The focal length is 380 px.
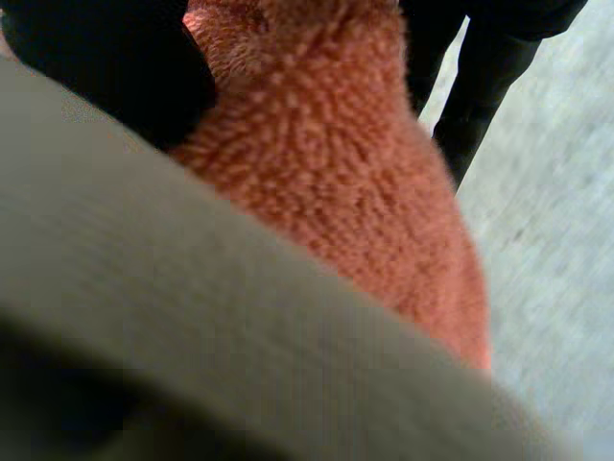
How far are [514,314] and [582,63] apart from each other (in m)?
0.356

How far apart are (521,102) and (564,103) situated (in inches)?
2.17

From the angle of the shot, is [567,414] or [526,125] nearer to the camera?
[567,414]

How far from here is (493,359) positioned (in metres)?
0.444

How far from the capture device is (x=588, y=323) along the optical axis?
17.37 inches

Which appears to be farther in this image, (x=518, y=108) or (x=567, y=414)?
(x=518, y=108)

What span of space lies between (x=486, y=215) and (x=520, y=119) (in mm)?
143

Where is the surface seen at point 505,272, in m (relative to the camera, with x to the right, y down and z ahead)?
(0.248, 0.055, 0.463)

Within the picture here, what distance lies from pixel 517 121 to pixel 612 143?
11.8cm

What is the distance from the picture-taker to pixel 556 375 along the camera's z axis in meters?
0.433

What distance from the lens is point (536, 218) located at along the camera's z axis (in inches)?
18.62

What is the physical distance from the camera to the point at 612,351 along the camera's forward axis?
43.2 cm

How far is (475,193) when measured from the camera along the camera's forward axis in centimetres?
48.8

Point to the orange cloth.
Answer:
[326, 163]

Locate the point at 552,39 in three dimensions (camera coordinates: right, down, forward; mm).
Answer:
(346, -261, 521)

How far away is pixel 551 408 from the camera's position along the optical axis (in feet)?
1.399

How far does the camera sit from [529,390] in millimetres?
433
